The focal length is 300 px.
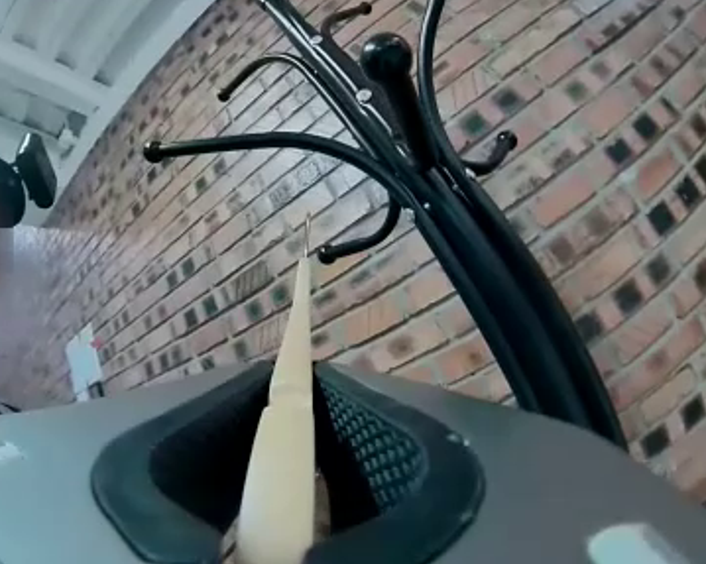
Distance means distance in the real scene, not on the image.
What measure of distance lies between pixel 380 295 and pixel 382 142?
318 millimetres

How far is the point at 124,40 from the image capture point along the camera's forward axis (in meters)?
0.84

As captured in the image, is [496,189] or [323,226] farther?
[323,226]

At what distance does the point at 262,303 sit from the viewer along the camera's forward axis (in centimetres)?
57.4

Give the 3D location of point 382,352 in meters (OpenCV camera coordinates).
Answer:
(0.049, 0.116, 0.497)

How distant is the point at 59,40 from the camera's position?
633 mm

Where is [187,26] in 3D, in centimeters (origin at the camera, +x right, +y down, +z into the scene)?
(-56.1, -89.8, 69.7)

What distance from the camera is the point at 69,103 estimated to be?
2.700 ft

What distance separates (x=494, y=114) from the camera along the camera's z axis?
0.43 m

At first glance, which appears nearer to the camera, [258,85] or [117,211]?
[258,85]

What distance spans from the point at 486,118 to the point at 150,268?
862mm

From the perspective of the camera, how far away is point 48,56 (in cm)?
65.2

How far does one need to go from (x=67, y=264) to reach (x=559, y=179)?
162.0cm

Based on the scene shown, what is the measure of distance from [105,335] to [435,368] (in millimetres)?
987

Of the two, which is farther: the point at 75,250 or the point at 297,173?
the point at 75,250

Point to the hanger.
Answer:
(280,480)

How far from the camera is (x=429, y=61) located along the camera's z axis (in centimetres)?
18.7

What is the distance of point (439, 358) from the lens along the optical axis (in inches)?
18.40
